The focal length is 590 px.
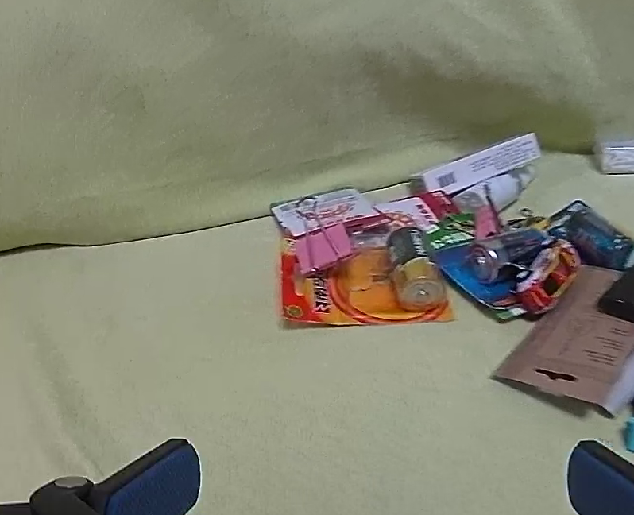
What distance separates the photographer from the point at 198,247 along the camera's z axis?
1.575 ft

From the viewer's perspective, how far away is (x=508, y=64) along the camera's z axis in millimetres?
493

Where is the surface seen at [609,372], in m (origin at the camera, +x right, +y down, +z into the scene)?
(0.163, 0.063, 0.303)

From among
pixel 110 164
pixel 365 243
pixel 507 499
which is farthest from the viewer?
pixel 110 164

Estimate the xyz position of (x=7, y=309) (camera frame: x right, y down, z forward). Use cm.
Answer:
(-25.3, 3.7, 43.9)

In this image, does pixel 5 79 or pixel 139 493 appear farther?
pixel 5 79

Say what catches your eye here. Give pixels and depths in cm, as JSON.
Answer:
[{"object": "green-covered sofa", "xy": [147, 108], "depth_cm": 47.5}]

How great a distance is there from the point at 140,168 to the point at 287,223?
0.140 m

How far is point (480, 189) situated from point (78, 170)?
1.137ft

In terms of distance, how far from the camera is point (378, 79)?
49.0 cm

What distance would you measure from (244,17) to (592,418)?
0.386 meters

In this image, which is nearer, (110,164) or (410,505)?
(410,505)

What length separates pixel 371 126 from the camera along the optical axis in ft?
1.676

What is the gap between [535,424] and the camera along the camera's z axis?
29.7 centimetres

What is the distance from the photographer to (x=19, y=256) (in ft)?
1.677

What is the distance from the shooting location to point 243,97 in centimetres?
48.2

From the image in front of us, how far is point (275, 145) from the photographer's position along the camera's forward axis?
505mm
